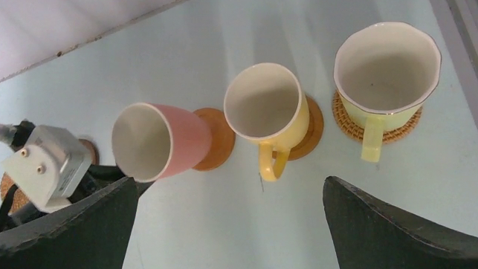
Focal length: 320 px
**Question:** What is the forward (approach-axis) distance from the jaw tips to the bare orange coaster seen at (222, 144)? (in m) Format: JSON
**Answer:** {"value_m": 0.198}

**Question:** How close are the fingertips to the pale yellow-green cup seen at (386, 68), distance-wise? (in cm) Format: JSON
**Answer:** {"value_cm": 26.1}

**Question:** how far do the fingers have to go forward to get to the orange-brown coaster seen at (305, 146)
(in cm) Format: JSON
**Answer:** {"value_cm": 16.9}

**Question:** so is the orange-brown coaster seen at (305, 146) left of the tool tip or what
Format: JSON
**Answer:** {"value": false}

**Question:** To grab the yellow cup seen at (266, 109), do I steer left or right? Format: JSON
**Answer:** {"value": "right"}

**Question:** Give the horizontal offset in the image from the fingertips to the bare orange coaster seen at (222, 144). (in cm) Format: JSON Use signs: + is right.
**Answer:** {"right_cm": -1.1}

